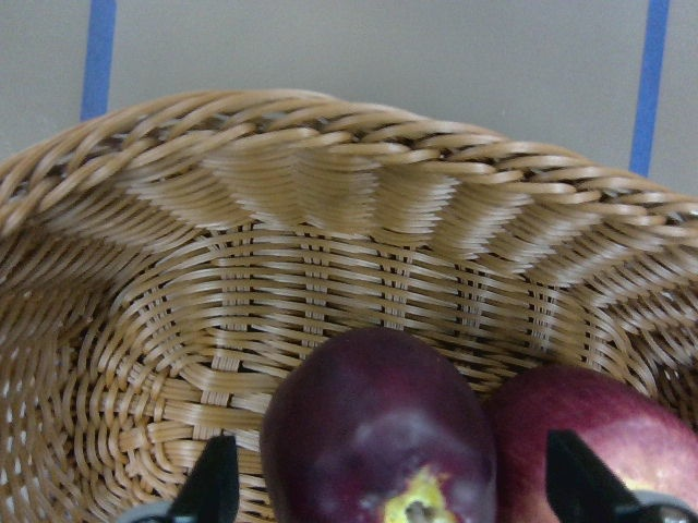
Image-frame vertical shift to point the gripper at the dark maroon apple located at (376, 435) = up
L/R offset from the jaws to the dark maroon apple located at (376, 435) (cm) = 0.4 left
